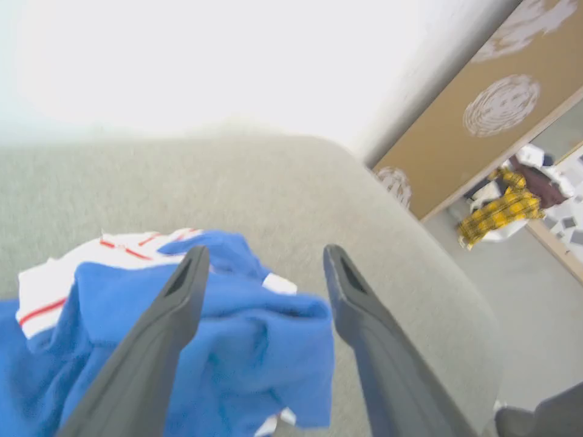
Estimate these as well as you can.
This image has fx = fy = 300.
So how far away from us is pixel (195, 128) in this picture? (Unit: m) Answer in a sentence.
The distance from the camera to pixel (195, 128) is 0.55 m.
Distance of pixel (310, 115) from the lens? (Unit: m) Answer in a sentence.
The depth of pixel (310, 115) is 0.72 m.
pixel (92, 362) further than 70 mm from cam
yes
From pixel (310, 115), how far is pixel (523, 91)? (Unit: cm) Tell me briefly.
Straight-line distance, pixel (310, 115) to pixel (523, 91): 56 cm.
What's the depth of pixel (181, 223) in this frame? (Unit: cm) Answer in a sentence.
Measured from the camera, pixel (181, 223) is 29 cm away.
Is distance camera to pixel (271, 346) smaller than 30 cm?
yes
